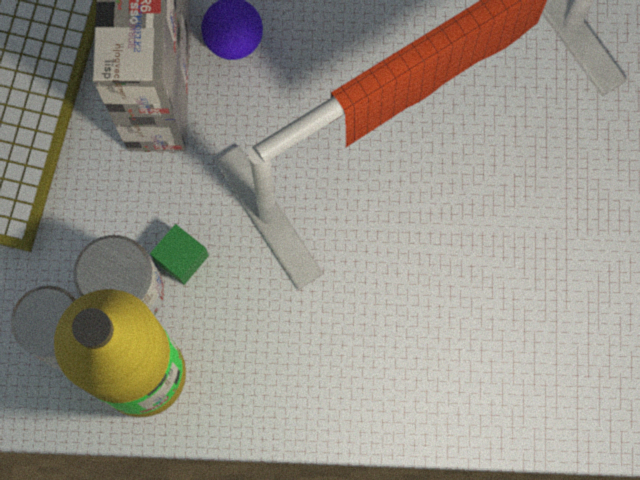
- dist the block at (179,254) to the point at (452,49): 35 cm
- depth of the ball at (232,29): 134 cm
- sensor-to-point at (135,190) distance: 137 cm
